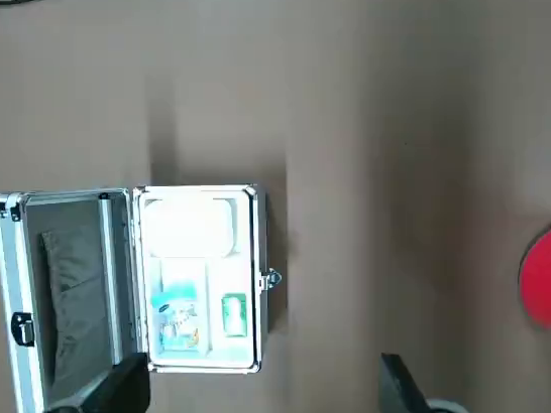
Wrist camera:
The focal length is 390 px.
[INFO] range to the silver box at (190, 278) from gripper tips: 0.402 m
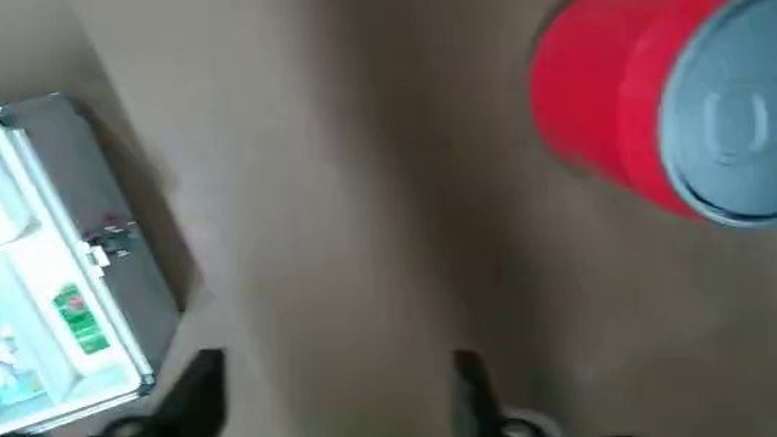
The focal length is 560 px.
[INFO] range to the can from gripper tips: 0.307 m
